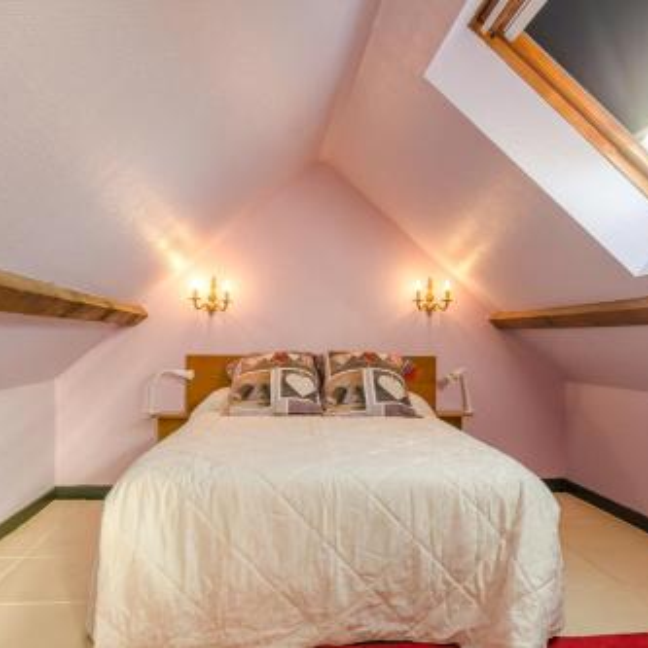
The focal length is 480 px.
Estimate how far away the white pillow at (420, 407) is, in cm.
280.1
